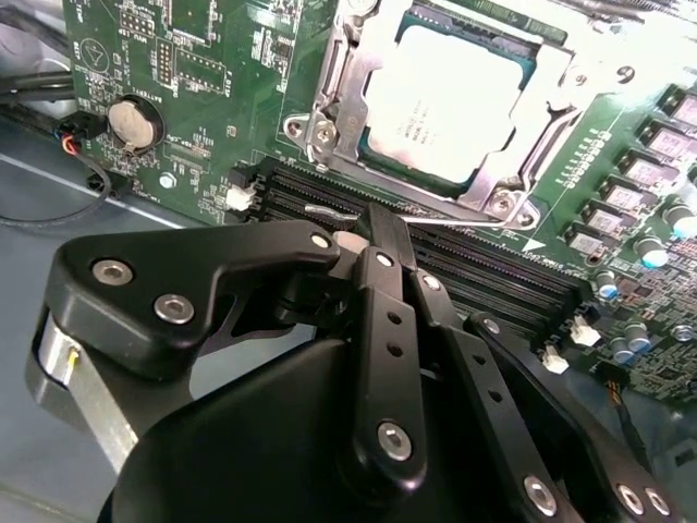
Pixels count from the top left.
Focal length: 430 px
how far away is the cpu at (x=448, y=105) from the camera in this shot
No need to be exact. -> Depth: 140 millimetres.
closer one? the point at (x=615, y=35) / the point at (x=399, y=374) -> That's the point at (x=399, y=374).
what is distance of the point at (x=381, y=33) to the camera
No need to be exact. -> The camera is 134 millimetres from the point at (x=381, y=33).
